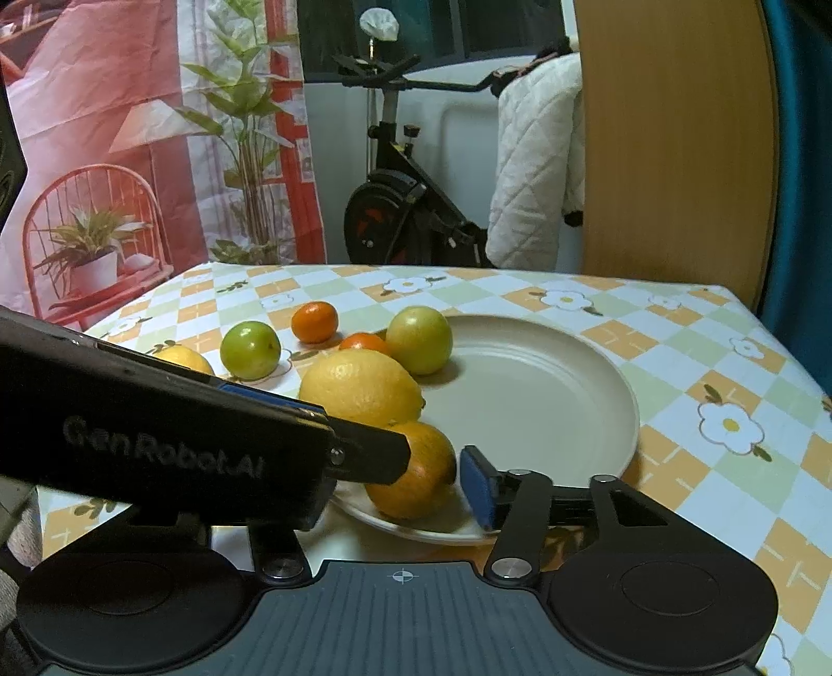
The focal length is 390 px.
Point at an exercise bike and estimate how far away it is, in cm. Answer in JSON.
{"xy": [400, 219], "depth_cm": 123.2}
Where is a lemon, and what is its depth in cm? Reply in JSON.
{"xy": [359, 386], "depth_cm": 18.5}
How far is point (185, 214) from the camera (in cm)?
88.8
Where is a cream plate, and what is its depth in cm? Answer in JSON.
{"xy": [527, 393], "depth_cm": 24.1}
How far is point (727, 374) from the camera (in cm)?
23.5
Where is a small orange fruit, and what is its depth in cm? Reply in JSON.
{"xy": [316, 320], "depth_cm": 32.5}
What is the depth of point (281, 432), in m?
0.069
